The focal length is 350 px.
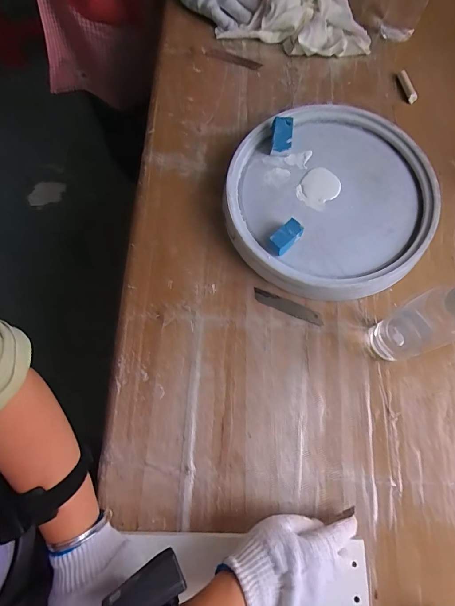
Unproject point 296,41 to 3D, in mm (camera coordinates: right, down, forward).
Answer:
(117, -448, 608)

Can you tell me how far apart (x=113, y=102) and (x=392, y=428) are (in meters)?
1.09

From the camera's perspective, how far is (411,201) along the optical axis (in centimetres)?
50.0

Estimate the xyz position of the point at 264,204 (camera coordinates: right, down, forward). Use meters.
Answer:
(0.052, -0.140, 0.505)

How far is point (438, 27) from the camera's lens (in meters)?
0.60

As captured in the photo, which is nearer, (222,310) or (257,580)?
(257,580)

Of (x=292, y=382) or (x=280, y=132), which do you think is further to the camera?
(x=280, y=132)

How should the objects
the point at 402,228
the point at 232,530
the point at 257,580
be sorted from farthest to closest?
1. the point at 402,228
2. the point at 232,530
3. the point at 257,580

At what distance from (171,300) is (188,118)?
32.4 centimetres

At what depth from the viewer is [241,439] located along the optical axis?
436 mm

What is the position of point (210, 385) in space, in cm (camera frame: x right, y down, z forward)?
(-2.2, 10.6, 45.7)

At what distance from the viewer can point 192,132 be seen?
1.843 ft

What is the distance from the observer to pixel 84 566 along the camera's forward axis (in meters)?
0.34

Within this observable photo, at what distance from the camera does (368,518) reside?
41.6cm

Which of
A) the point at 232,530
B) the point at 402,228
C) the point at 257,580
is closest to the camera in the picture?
the point at 257,580

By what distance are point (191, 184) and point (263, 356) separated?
278 millimetres

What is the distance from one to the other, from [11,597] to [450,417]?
0.56m

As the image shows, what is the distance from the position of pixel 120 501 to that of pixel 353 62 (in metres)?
0.76

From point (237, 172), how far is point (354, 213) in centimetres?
17.8

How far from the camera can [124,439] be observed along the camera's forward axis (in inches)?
17.31

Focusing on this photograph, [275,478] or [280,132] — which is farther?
[280,132]

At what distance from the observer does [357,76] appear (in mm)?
607

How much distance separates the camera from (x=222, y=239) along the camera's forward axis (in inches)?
19.68
